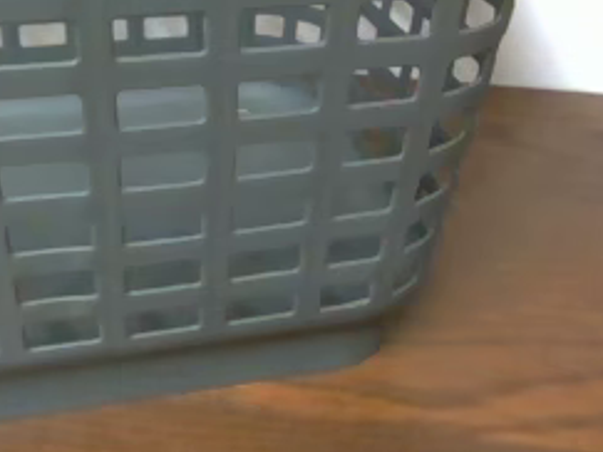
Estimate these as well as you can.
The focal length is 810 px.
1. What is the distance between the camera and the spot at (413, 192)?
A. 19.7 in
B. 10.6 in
B.
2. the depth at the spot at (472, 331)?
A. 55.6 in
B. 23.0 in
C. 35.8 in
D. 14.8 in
D.
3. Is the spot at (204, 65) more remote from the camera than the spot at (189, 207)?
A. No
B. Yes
A.
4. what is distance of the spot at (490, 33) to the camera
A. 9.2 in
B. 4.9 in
A.
